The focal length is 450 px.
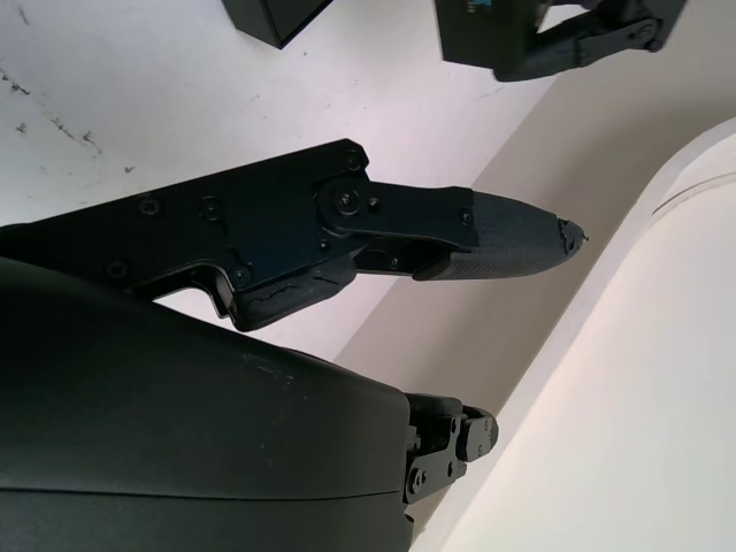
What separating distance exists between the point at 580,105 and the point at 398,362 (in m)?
0.76

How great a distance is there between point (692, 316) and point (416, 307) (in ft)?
1.93

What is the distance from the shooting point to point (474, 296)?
1135 millimetres

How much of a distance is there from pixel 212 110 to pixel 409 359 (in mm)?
814

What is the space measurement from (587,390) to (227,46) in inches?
37.87

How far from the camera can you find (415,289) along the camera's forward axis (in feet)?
3.15

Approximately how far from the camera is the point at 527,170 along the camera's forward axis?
1.15 metres

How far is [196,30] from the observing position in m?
0.24

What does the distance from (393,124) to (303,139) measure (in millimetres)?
147

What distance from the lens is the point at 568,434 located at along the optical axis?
94.4 centimetres

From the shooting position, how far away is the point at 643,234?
1016 millimetres

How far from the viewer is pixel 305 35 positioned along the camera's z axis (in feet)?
1.02

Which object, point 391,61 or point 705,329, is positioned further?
point 705,329

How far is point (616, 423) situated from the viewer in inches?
36.34

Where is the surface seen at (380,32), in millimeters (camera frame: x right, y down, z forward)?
(2, -205, 378)

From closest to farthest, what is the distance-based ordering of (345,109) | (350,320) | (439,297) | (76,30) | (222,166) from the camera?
(76,30), (222,166), (345,109), (350,320), (439,297)

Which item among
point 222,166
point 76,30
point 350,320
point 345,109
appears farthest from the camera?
point 350,320

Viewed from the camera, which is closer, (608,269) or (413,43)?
(413,43)

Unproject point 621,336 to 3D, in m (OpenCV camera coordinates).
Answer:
(0.536, 0.130, 0.988)

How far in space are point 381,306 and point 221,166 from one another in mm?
607

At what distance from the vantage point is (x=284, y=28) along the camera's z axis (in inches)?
9.54

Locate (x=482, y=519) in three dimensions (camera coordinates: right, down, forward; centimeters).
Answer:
(21.7, 50.3, 93.3)

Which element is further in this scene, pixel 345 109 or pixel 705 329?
pixel 705 329
